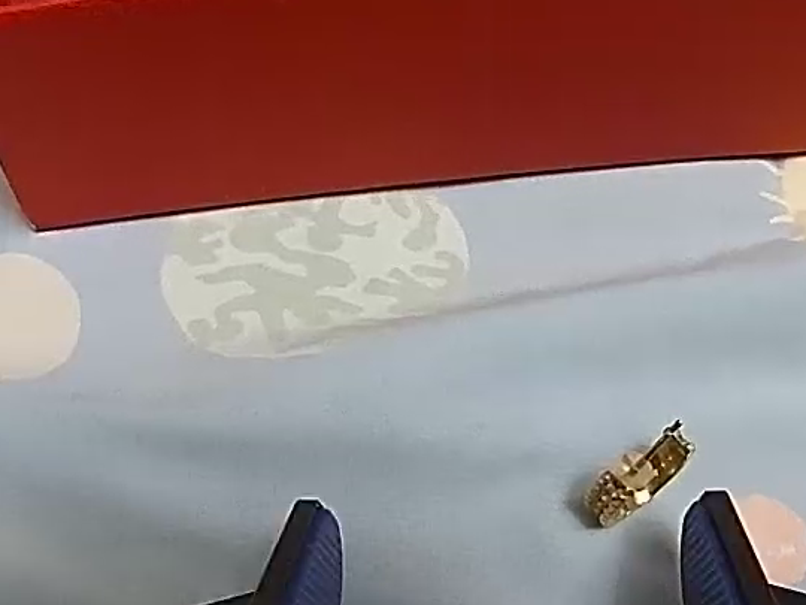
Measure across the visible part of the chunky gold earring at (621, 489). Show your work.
Physical span ~ 2.0 cm
Endpoints: (585, 517), (689, 439)
Apparent span = sqrt((689 - 585)**2 + (517 - 439)**2) = 130 px
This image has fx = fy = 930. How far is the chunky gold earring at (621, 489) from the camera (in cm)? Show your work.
Distance from the camera = focal length * physical span / apparent span = 930 * 2.0 / 130 = 14.3 cm
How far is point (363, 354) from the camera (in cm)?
14.3
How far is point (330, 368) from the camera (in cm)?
14.1
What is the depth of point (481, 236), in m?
0.16
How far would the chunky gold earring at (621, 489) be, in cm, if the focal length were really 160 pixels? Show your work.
Distance from the camera = focal length * physical span / apparent span = 160 * 2.0 / 130 = 2.5 cm
